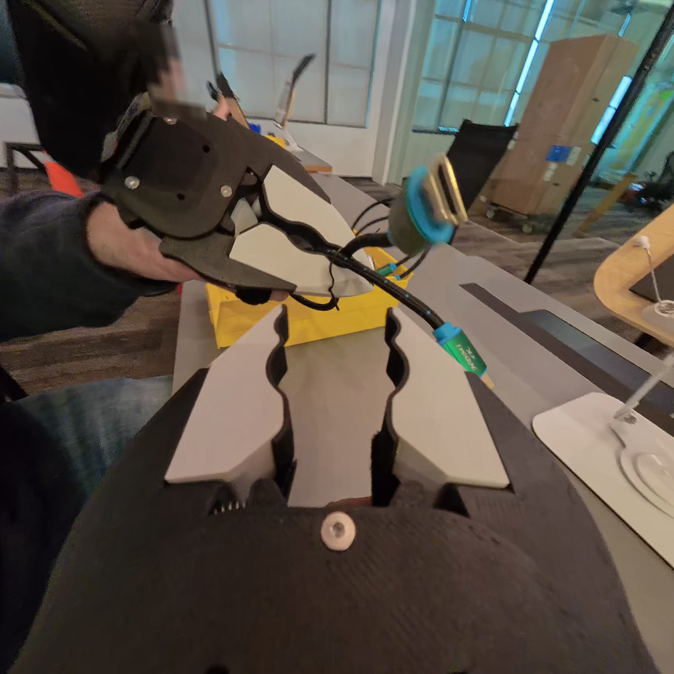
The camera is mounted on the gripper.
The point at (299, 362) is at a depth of 41 cm.
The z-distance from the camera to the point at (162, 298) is 173 cm.
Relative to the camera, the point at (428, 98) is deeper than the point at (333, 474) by 429 cm.
